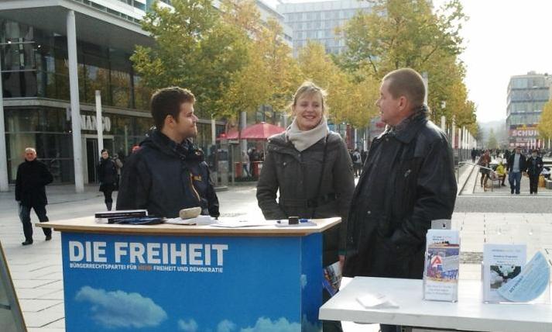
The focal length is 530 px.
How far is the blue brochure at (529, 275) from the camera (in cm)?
230.3
